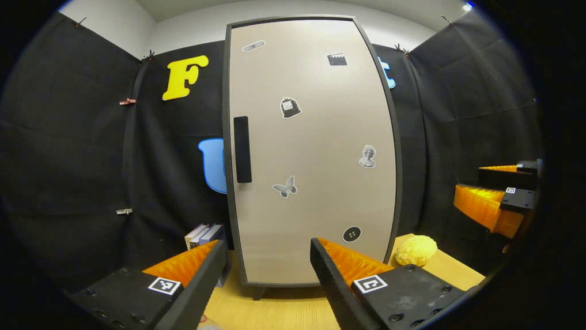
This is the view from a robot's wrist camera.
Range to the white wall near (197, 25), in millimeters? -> 844
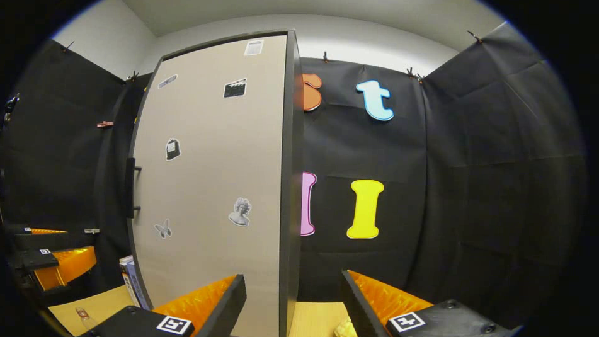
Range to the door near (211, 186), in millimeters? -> 311
